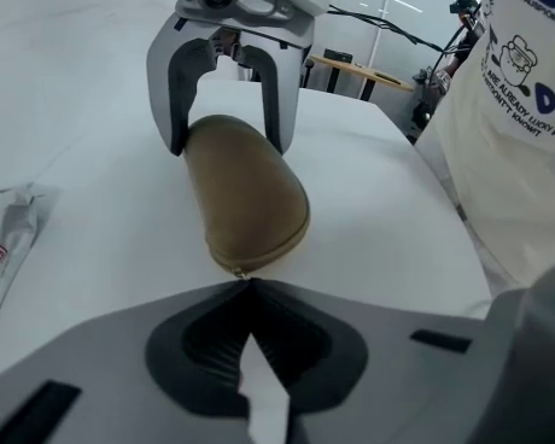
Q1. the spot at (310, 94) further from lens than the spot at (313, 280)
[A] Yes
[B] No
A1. A

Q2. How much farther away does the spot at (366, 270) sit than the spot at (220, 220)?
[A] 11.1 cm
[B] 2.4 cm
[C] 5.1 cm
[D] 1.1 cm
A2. C

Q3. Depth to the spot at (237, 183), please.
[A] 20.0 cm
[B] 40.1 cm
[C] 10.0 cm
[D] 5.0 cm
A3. C

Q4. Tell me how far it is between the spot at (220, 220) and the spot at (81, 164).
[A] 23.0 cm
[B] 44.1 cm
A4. A

